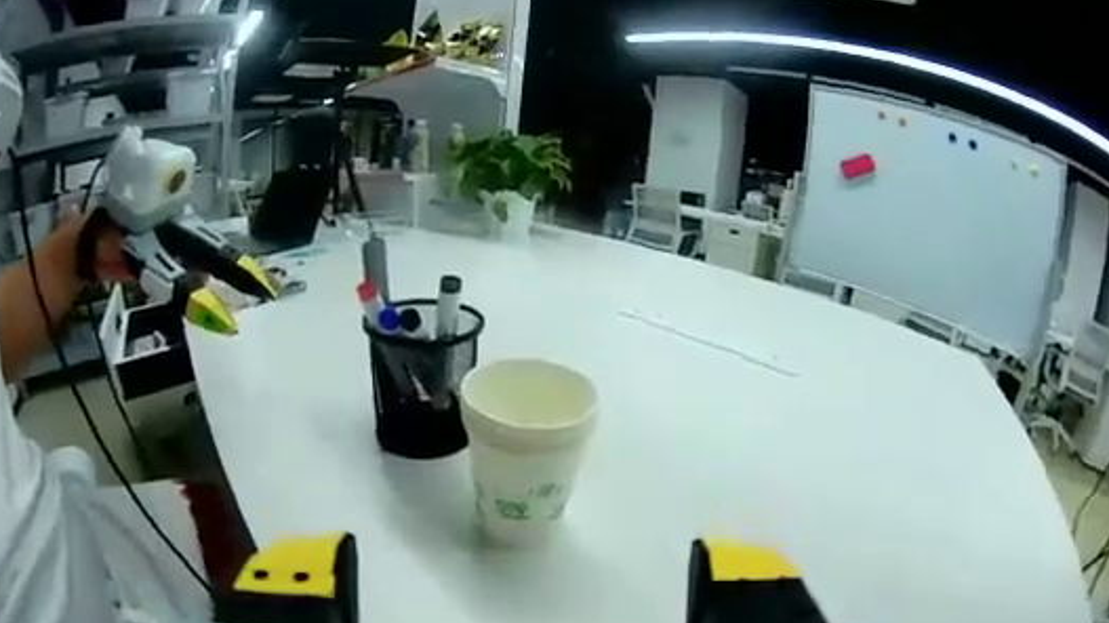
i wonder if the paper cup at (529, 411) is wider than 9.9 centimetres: nope
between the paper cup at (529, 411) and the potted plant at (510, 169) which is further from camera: the potted plant
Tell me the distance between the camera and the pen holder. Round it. about 28 centimetres
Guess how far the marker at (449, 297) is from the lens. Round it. about 27 centimetres
